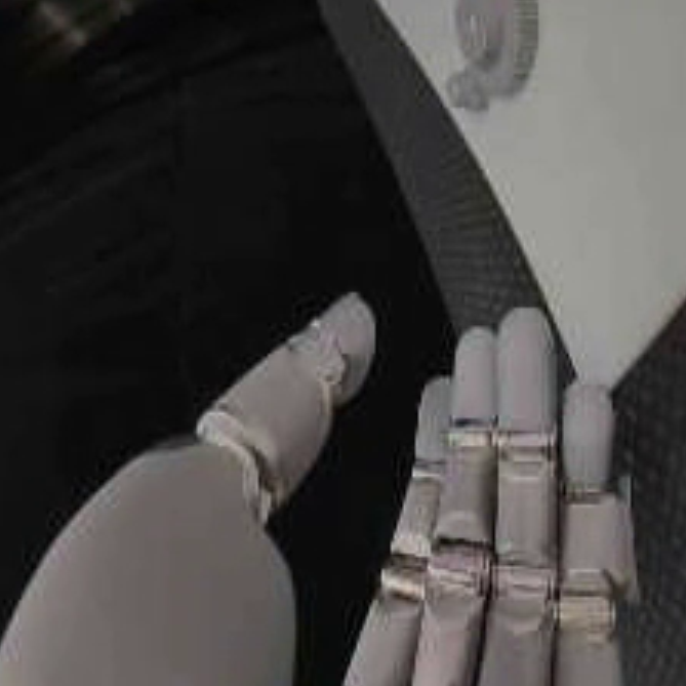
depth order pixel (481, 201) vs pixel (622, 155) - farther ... Pixel (481, 201)
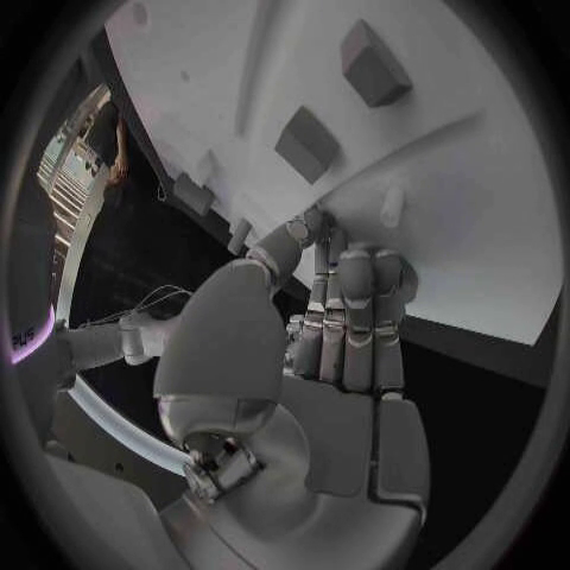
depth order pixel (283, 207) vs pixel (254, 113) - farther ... Pixel (283, 207)
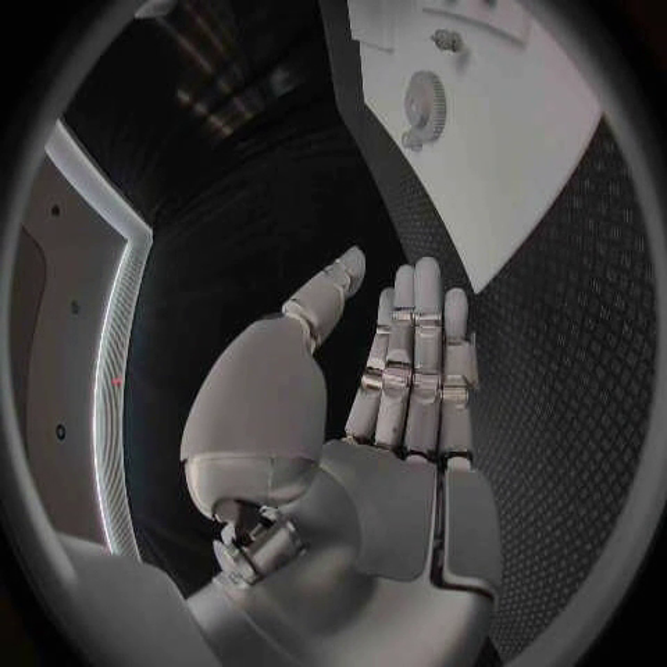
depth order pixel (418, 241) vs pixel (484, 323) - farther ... Pixel (418, 241)
